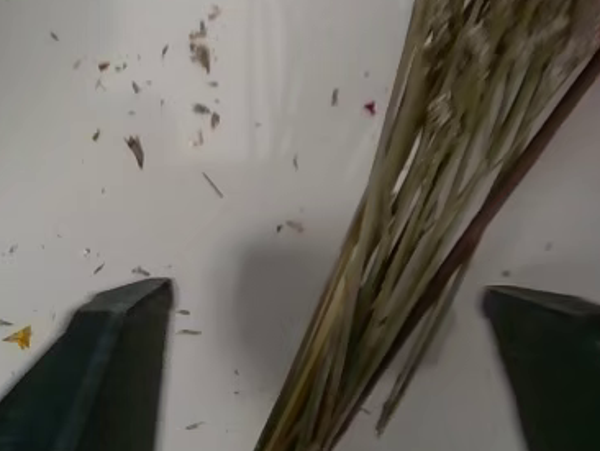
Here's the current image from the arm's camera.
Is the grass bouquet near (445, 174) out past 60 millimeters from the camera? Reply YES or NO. YES
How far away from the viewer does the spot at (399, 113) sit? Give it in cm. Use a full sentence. The estimated depth of the spot at (399, 113) from the camera is 10.6 centimeters.
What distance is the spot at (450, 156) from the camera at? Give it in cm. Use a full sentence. In this image, the depth of the spot at (450, 156) is roughly 10.5 centimeters.
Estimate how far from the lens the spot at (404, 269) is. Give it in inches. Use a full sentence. The z-distance from the camera to the spot at (404, 269) is 4.2 inches.
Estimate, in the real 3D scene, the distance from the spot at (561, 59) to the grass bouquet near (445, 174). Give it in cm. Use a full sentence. The vector from the spot at (561, 59) to the grass bouquet near (445, 174) has a length of 2.5 centimeters.
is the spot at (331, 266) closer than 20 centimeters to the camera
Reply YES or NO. YES
